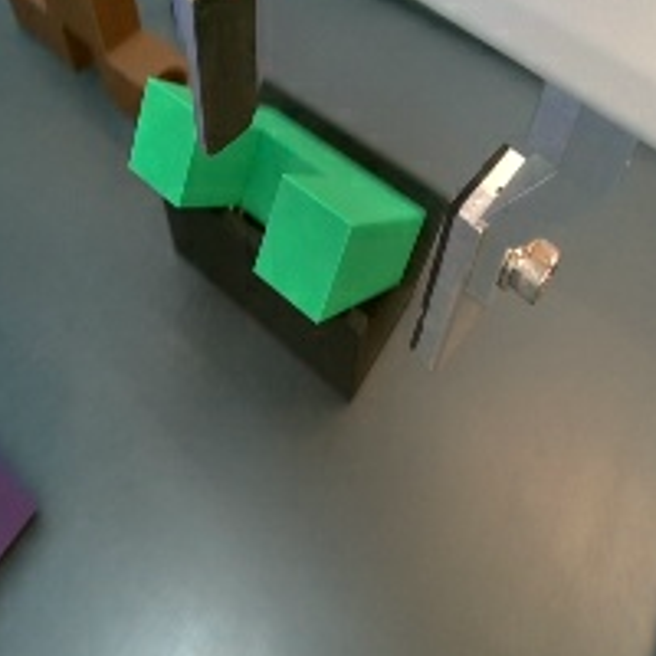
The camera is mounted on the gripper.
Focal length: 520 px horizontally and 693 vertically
I want to know how far the spot at [336, 628] is from the camera. Roughly is fine.
Answer: 21 cm.
I want to know how far the spot at [221, 326] is from the camera. Roughly is fine.
Answer: 27 cm.
I want to know how far the spot at [598, 382] is from the camera. Roughly is fine.
Answer: 27 cm.
I want to know how far the spot at [273, 388] is from the camera. Roughly is fine.
Answer: 25 cm.
I want to know how far the spot at [234, 359] is from the camera. Roughly is fine.
Answer: 26 cm.
I want to know how far the spot at [67, 218] is from the camera. Roughly is fine.
Answer: 29 cm.
Between the spot at [234, 359] and the spot at [598, 382], how far is it? Roughly is fine.
Answer: 18 cm.
